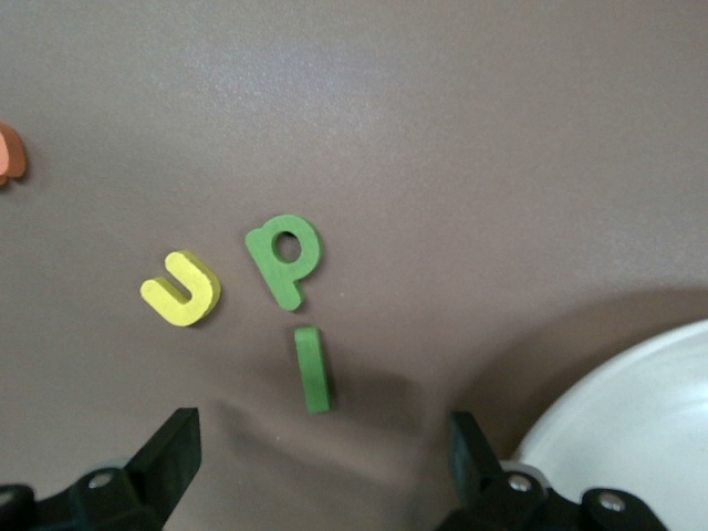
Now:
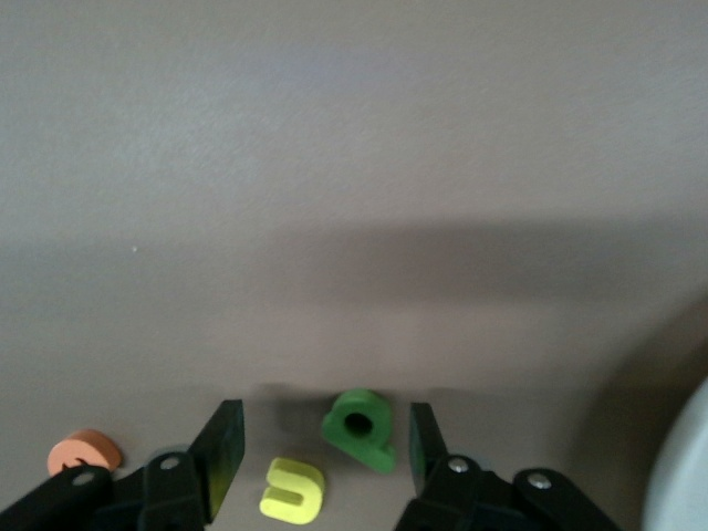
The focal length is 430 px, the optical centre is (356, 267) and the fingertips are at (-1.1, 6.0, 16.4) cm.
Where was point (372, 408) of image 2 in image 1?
[309, 236]
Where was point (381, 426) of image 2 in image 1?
[306, 258]
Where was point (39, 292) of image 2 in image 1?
out of view
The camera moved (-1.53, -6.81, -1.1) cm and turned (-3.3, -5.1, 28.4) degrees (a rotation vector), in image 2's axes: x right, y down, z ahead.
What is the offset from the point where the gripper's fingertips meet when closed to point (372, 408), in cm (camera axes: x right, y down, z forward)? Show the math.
In image 1: (309, 236)
Lens distortion: small
Without the rotation = (309, 236) rotated by (3.3, 5.1, -28.4) degrees = (331, 229)
Parallax in y = 229 - 408 = -179 px
Pixels from centre = 229 - 267 = -38 px
Depth = (focal length * move down - pixels from centre * move ahead) / parallax = (430 * (-6.81) - (-38) * (-1.1)) / (-179) = (-2928.3 - 41.8) / (-179) = -2970.1 / (-179) = 16.6 cm
Right of the camera = (x - centre x) * depth / focal length = (372 - 356) * 16.6 / 430 = 0.6 cm
Down from the camera = (y - centre y) * depth / focal length = (408 - 267) * 16.6 / 430 = 5.4 cm
From the fingertips = (right, down, depth) - fingertips = (0.6, 5.4, 16.6) - (-1.1, 6.0, 16.4) = (1.7, -0.6, 0.2) cm
Between the fingers? yes
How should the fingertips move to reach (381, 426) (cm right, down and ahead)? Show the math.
In image 1: (306, 258)
Lens distortion: small
Without the rotation = (306, 258) rotated by (3.3, 5.1, -28.4) degrees = (339, 250)
Parallax in y = 250 - 426 = -176 px
Pixels from centre = 250 - 267 = -17 px
Depth = (focal length * move down - pixels from centre * move ahead) / parallax = (430 * (-6.81) - (-17) * (-1.1)) / (-176) = (-2928.3 - 18.7) / (-176) = -2947 / (-176) = 16.7 cm
Right of the camera = (x - centre x) * depth / focal length = (381 - 356) * 16.7 / 430 = 1.0 cm
Down from the camera = (y - centre y) * depth / focal length = (426 - 267) * 16.7 / 430 = 6.2 cm
From the fingertips = (right, down, depth) - fingertips = (1.0, 6.2, 16.7) - (-1.1, 6.0, 16.4) = (2.1, 0.2, 0.3) cm
Between the fingers? maybe
